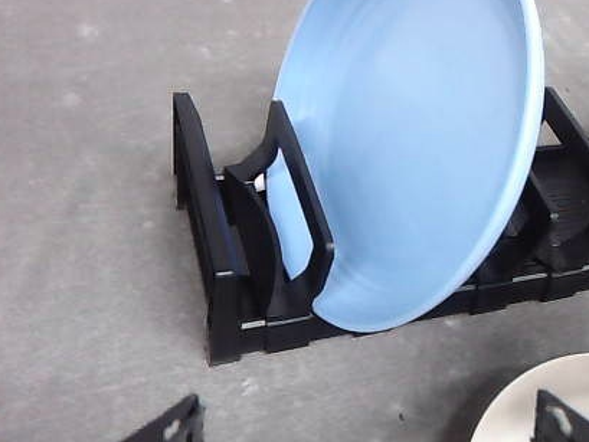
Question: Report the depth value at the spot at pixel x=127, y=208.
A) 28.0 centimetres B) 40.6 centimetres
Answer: B)

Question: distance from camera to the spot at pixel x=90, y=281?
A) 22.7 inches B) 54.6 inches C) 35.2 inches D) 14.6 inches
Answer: D)

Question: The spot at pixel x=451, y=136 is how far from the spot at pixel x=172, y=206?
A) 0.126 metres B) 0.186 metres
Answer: B)

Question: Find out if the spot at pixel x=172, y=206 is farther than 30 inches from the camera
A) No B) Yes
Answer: A)

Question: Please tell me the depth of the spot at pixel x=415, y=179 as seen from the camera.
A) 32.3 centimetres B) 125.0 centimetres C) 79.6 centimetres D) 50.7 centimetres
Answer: A)

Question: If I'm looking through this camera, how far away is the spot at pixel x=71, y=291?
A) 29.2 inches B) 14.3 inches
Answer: B)

